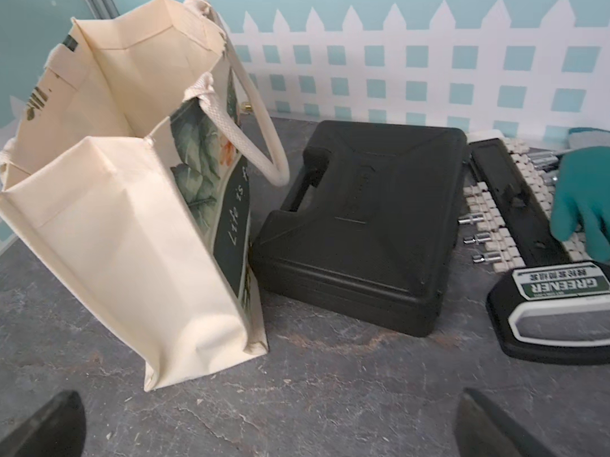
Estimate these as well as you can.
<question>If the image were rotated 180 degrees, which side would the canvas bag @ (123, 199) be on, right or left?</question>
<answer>right</answer>
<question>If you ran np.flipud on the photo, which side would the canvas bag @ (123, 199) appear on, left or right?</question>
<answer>left</answer>
